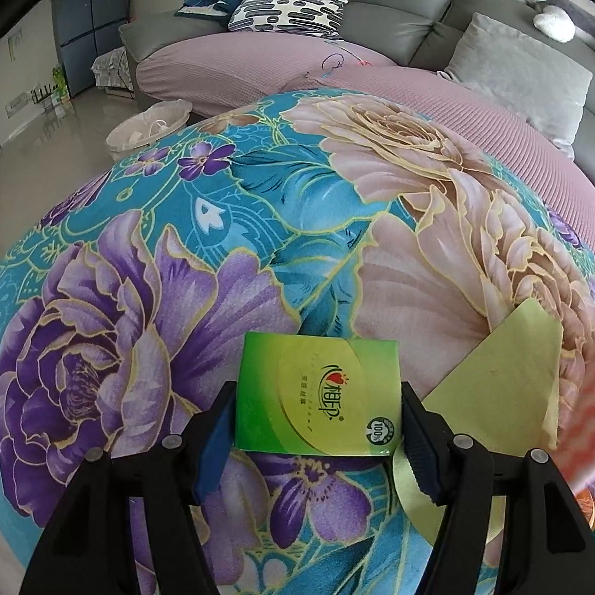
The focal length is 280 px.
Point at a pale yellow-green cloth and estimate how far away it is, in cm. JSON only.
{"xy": [500, 380], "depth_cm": 13.2}
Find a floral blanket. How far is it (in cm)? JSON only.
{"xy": [179, 220], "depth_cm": 14.7}
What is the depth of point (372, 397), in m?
0.104
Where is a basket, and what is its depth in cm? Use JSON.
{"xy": [152, 126], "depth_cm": 54.8}
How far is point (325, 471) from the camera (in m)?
0.106
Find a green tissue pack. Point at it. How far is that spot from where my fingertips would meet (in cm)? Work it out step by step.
Where the fingertips would meet: at (314, 388), depth ≈ 13.1 cm
Green tissue pack: at (316, 394), depth ≈ 10.4 cm
Forward = object depth - fingertip depth = 10.4 - 13.1 = -2.7 cm
Right of the fingertips ≈ 0.1 cm
Down from the fingertips ≈ -0.5 cm
Total distance = sqrt(forward^2 + right^2 + down^2) = sqrt((-2.7)^2 + 0.1^2 + (-0.5)^2) = 2.7 cm
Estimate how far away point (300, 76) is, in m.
0.401
